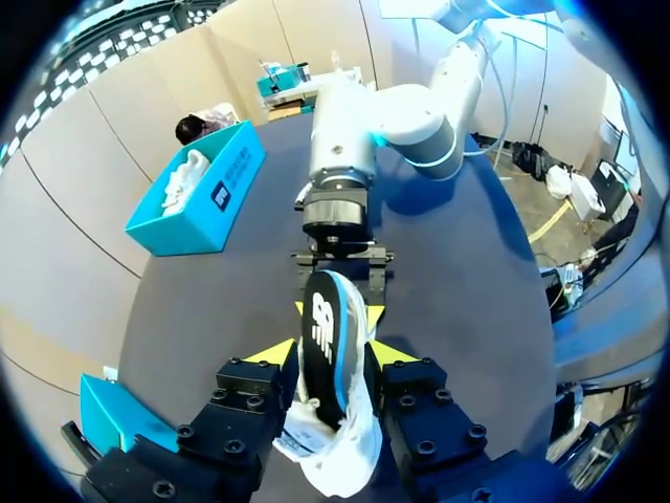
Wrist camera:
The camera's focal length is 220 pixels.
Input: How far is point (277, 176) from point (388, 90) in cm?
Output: About 38.0cm.
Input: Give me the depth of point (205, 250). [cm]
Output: Approximately 44.9cm.
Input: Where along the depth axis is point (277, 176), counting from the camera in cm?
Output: About 54.8cm from the camera.
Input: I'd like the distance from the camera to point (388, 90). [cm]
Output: I'd say 24.2cm.
